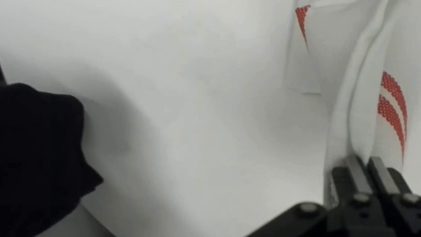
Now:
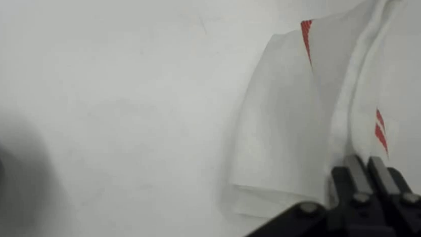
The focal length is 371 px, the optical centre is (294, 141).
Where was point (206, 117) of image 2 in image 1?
[250, 20]
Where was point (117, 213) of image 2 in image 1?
[196, 122]
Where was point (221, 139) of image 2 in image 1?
[268, 36]
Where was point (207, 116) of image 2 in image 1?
[251, 18]
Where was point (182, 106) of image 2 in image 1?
[226, 15]
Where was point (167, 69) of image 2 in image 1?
out of view
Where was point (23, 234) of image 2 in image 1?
[123, 160]
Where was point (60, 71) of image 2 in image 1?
[103, 11]
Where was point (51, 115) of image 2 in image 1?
[110, 54]
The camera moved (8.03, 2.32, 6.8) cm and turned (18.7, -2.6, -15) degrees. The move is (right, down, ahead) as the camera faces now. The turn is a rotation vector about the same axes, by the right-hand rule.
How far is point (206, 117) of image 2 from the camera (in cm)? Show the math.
Same point in image 1: (250, 20)
Lens distortion: small
Corrected for the turn = (250, 20) rotated by (-18.7, 2.6, 15) degrees = (284, 139)
Disparity in x = 284 - 206 = 78 px
Pixels from centre = 284 - 294 = -10 px
Depth = (focal length * move right - pixels from centre * move ahead) / disparity = (371 * 8.03 - (-10) * 6.8) / 78 = (2979.13 - (-68)) / 78 = 3047.13 / 78 = 39.1 cm
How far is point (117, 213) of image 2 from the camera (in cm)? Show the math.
Same point in image 1: (196, 122)
Lens distortion: small
Corrected for the turn = (196, 122) rotated by (-18.7, 2.6, 15) degrees = (204, 220)
Disparity in x = 204 - 117 = 87 px
Pixels from centre = 204 - 294 = -90 px
Depth = (focal length * move right - pixels from centre * move ahead) / disparity = (371 * 8.03 - (-90) * 6.8) / 87 = (2979.13 - (-612)) / 87 = 3591.13 / 87 = 41.3 cm
